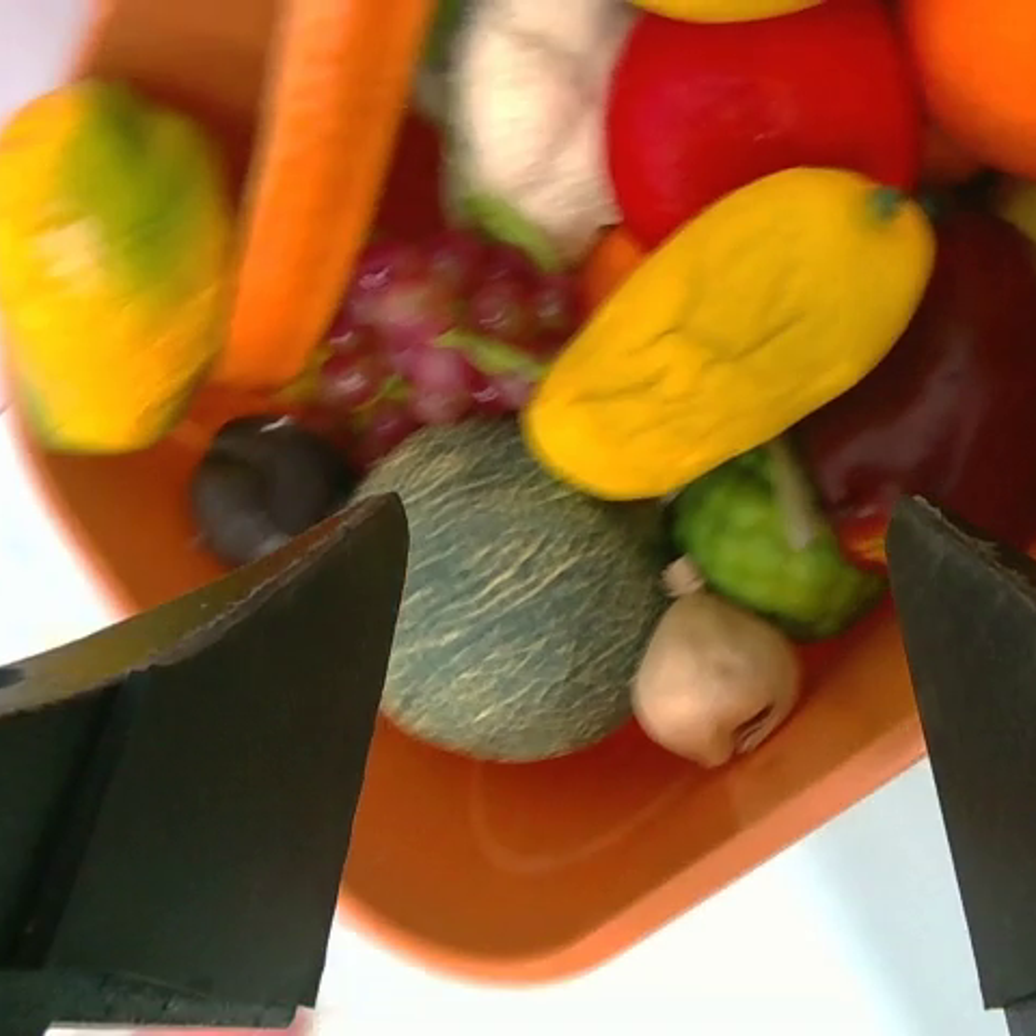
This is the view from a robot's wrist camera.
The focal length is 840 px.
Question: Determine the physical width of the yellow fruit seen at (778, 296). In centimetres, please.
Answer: The yellow fruit seen at (778, 296): about 4.8 cm.

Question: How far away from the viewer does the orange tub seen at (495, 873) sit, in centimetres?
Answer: Depth: 27.5 cm.

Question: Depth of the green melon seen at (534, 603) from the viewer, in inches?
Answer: I'd say 9.5 in.

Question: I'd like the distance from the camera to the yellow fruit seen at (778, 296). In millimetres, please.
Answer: I'd say 171 mm.

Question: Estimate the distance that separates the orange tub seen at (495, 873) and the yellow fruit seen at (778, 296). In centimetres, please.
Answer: About 20.3 cm apart.

